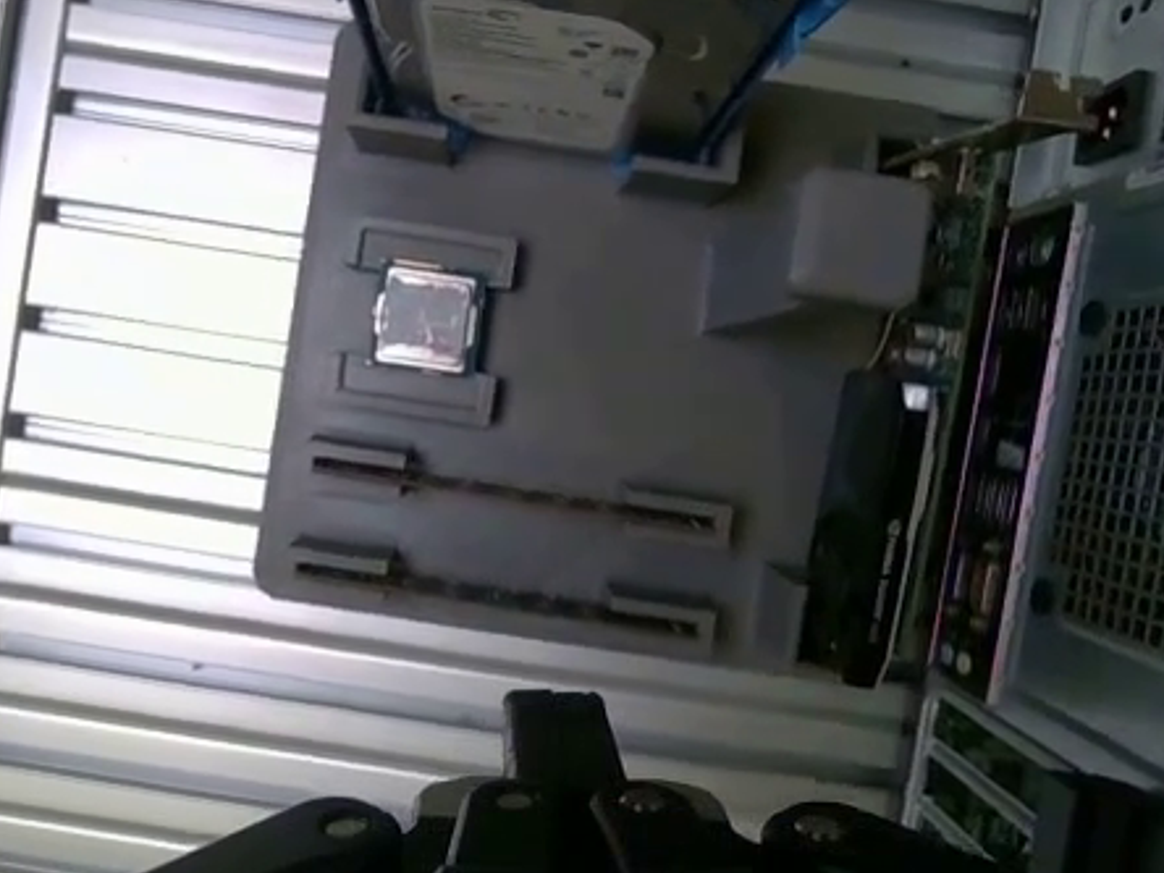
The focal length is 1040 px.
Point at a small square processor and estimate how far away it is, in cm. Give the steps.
Position in the image: (423, 308)
Edge pixels: (377, 311), (478, 326)
Size in pixels = √((478 - 377)² + (326 - 311)²) = 102 px
Real size ≈ 3.5 cm
Depth = focal length · real size / size in pixels = 1040 · 3.5 / 102 = 35.7 cm
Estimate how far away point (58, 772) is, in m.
0.377
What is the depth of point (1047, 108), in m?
0.244
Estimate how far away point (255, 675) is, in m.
0.375
